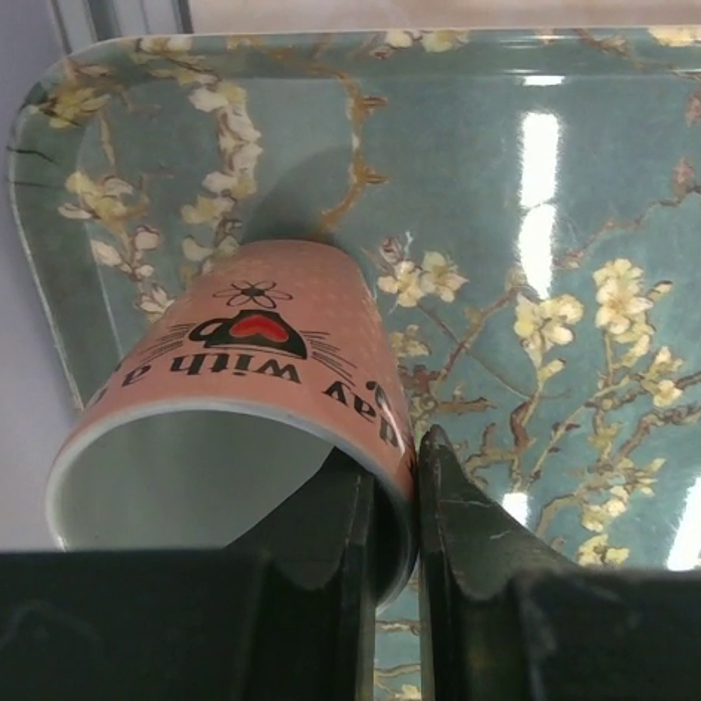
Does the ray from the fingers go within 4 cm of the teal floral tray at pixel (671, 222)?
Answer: nope
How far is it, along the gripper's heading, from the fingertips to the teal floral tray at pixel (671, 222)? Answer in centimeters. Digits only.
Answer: 6.0
